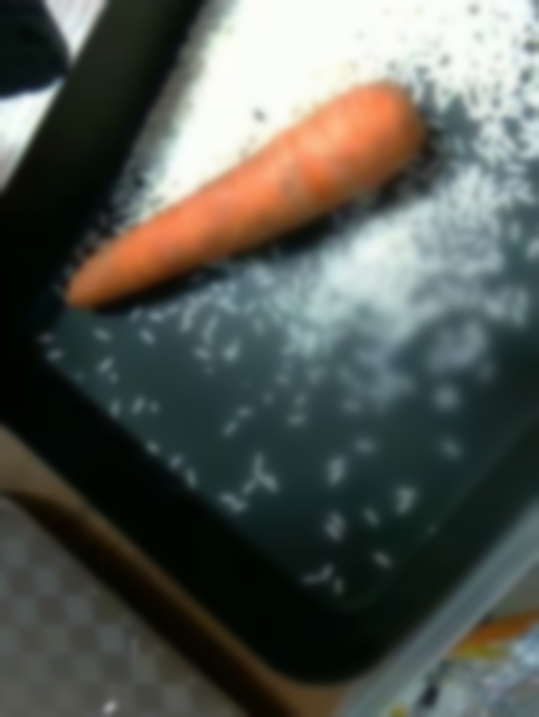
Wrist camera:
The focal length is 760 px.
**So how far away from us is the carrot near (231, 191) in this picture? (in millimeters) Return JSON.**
{"answer_mm": 243}

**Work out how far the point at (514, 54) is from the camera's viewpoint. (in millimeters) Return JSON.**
{"answer_mm": 235}

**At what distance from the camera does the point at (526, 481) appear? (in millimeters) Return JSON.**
{"answer_mm": 234}

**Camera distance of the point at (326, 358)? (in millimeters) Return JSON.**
{"answer_mm": 259}

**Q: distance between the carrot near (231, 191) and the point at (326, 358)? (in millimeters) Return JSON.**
{"answer_mm": 63}

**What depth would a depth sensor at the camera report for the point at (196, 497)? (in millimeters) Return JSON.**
{"answer_mm": 276}

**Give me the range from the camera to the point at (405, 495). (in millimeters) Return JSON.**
{"answer_mm": 253}

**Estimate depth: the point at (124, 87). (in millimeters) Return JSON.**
{"answer_mm": 266}

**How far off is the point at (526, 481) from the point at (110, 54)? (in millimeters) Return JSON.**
{"answer_mm": 190}

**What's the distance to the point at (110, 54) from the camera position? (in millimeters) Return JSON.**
{"answer_mm": 253}

